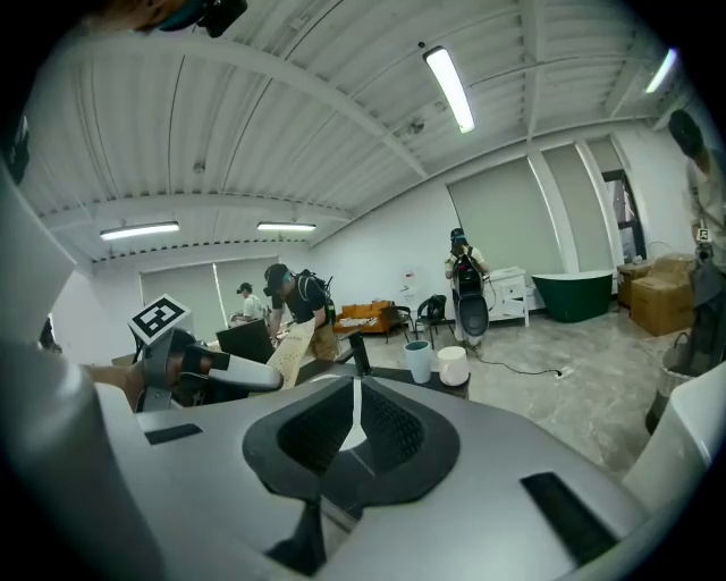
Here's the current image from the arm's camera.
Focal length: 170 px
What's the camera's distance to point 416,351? The camera is 0.491 m from point 416,351.
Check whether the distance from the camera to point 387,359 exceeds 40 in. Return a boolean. True
